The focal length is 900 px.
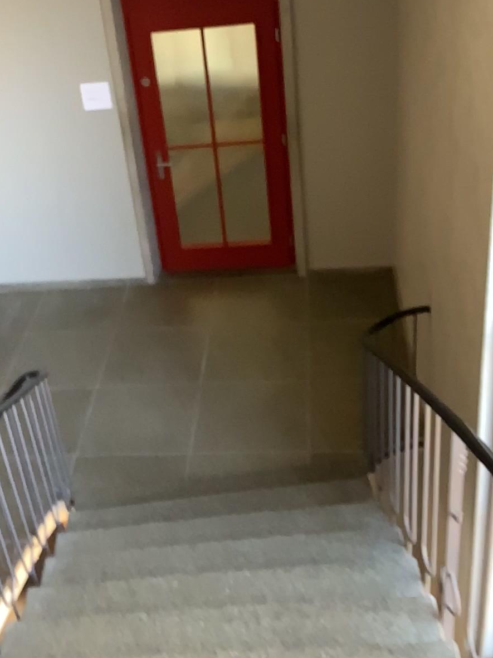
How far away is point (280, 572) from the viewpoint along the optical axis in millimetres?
3730

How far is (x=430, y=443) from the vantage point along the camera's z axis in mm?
3836

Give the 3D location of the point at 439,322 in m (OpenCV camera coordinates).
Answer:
(0.84, -0.03, 3.98)

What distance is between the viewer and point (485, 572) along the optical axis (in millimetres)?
3959

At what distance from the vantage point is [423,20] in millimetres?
4617

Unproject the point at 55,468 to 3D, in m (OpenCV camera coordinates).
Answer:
(-0.94, 0.68, 4.41)

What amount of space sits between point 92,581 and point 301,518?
3.44 ft

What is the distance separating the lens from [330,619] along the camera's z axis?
10.8 ft

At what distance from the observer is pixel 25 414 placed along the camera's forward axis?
423 cm

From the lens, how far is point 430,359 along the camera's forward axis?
4.26 metres

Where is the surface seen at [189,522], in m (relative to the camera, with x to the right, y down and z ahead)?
(-0.28, 0.93, 4.38)

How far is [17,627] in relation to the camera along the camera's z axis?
339 centimetres

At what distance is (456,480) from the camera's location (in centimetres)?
388
